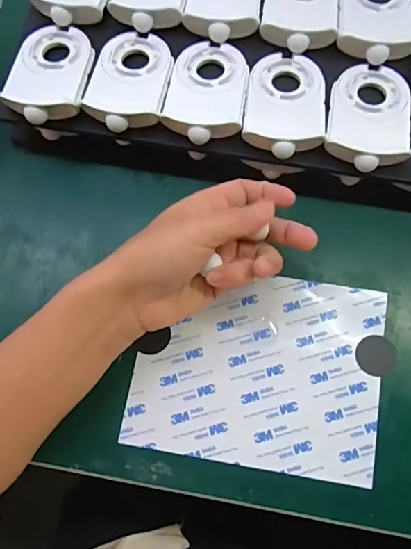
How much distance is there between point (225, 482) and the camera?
0.29m

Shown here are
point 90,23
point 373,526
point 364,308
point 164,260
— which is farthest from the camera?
point 90,23

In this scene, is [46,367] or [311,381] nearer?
[46,367]

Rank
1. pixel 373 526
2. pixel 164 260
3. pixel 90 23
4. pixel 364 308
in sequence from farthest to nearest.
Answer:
pixel 90 23 → pixel 364 308 → pixel 373 526 → pixel 164 260

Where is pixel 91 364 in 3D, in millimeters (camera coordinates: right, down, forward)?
(-71, 57, 277)

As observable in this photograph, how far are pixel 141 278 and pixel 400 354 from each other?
0.632 ft

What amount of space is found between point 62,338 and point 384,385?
218 mm

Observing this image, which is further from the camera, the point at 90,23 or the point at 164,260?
the point at 90,23

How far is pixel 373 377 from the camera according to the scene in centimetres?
30.8

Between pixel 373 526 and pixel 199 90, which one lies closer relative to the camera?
pixel 373 526

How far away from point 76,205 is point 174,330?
0.14 meters

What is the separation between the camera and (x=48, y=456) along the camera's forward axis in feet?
0.99

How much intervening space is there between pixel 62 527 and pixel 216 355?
1.138 feet

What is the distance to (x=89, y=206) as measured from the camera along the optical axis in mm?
371

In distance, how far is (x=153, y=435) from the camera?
1.003 feet

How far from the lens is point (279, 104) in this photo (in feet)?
1.09

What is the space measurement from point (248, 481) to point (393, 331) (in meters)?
0.15

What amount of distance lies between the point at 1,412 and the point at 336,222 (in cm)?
26.9

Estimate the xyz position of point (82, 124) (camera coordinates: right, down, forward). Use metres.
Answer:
(-0.094, -0.114, 0.348)

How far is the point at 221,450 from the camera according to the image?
29.9 cm

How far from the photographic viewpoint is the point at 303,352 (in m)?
0.32

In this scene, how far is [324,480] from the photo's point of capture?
290mm

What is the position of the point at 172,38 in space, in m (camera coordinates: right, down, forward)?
(-0.026, -0.186, 0.362)
